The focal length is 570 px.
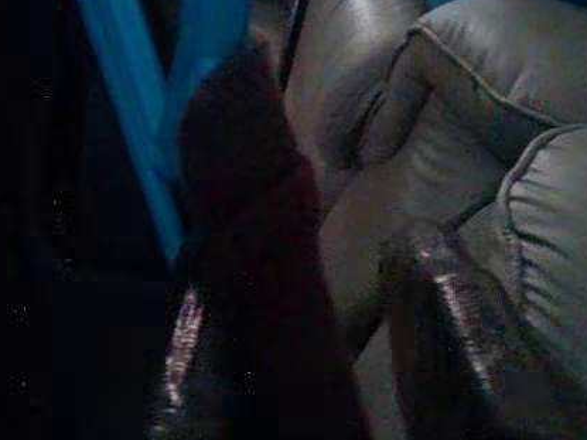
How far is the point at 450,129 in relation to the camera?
53.2cm

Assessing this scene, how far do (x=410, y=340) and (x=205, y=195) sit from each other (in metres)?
0.038

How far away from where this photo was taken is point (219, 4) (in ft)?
0.212

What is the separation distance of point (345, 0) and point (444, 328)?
0.749 m

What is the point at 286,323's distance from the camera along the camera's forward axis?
6.5cm

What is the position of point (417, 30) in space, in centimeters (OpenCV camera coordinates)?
(12.2, -18.6, 55.8)

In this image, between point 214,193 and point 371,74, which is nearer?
point 214,193

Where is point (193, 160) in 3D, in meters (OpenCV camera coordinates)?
(-0.011, -0.007, 0.065)

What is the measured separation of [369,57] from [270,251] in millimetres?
615

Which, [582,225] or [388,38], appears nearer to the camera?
[582,225]

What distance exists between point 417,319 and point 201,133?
4.0 cm

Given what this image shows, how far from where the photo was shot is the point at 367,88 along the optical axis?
650mm

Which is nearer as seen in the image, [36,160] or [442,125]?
[36,160]

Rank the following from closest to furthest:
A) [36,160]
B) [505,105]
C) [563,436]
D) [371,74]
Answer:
[563,436], [36,160], [505,105], [371,74]

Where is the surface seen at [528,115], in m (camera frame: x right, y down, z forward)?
(0.193, -0.086, 0.474)

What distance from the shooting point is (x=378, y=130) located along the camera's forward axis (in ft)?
2.153

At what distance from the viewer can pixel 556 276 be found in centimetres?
33.2

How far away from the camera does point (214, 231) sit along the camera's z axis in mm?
66

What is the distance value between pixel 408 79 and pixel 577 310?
33.6cm

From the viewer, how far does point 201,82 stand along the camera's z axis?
6.5cm

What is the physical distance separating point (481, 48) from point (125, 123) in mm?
473

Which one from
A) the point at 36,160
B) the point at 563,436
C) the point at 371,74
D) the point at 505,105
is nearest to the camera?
the point at 563,436

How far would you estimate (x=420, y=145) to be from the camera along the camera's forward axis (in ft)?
1.897
